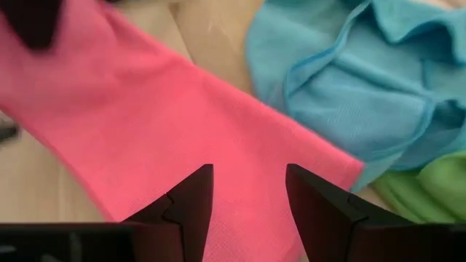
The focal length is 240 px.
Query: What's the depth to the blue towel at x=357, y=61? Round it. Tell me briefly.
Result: I'd say 19 centimeters.
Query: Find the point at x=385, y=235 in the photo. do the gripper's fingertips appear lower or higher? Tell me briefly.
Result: The gripper's fingertips are higher in the photo.
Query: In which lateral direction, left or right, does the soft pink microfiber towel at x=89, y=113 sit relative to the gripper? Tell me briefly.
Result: Hmm, left.
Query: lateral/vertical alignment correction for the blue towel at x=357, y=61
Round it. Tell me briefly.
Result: It needs 9 centimeters right and 4 centimeters up.
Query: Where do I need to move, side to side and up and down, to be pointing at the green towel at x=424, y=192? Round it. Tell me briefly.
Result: Needs 11 centimeters right and 3 centimeters down to point at the green towel at x=424, y=192.
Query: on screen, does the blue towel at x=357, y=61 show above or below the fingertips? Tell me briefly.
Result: The blue towel at x=357, y=61 appears above the fingertips in the picture.
